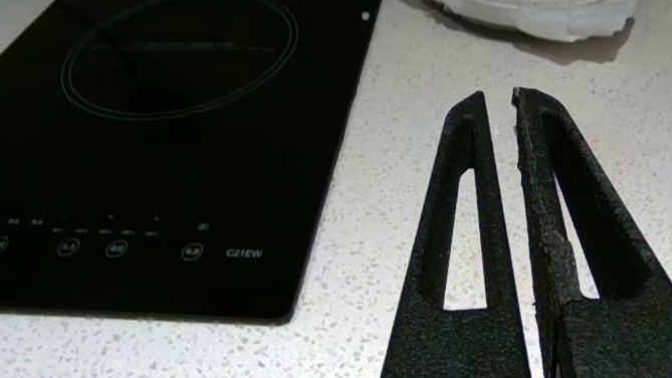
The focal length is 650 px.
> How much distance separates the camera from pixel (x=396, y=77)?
Pixel (x=396, y=77) sits about 19.7 inches away.
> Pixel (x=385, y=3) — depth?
I'd say 22.7 inches.
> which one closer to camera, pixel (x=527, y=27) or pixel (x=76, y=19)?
Pixel (x=527, y=27) is closer to the camera.
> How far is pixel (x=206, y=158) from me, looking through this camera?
Looks like 18.2 inches.
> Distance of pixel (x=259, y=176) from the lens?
Roughly 17.4 inches.
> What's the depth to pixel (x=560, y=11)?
About 18.5 inches.
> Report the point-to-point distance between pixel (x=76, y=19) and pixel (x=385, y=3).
That's roughly 10.7 inches.
